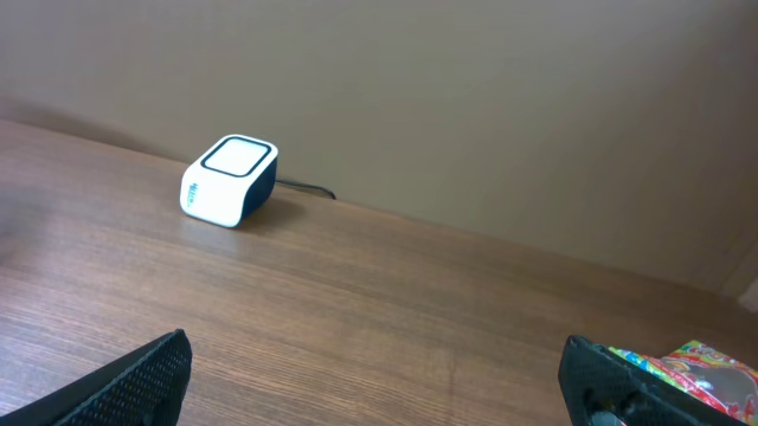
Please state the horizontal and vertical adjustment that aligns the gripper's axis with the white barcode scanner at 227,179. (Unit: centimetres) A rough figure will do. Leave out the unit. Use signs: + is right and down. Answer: -19, 9
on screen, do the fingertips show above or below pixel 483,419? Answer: above
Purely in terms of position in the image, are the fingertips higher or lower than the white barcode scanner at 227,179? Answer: lower
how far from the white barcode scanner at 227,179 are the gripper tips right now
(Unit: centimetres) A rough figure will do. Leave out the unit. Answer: 44
